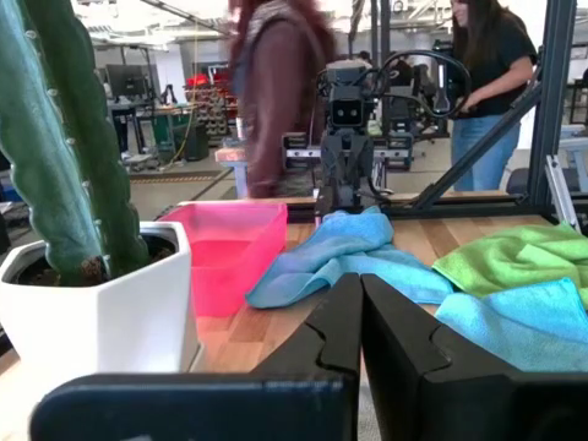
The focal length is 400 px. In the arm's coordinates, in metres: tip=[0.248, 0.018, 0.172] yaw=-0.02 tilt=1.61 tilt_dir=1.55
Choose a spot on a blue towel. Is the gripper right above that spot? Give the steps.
Blue towel: at (528, 324)
Going straight down, the gripper lands: below the image
Gap right in the image: about 0.182 m
Gap up in the image: about 0.248 m
Image right, in the arm's axes = (cos(yaw), sin(yaw)) = (cos(-0.02), sin(-0.02)) = (1.000, -0.020)
Image up, in the arm's axes = (-sin(yaw), cos(yaw)) = (0.020, 1.000)
Move = gap right * image right + gap up * image up = 0.182 * (1.000, -0.020) + 0.248 * (0.020, 1.000) = (0.187, 0.244) m
New position = tip + move = (0.248, 0.018) + (0.187, 0.244) = (0.435, 0.262) m
Distance to move = sqrt(0.187^2 + 0.244^2) = 0.307 m
Lined up (within 0.02 m)? 0.307 >= 0.02, so no
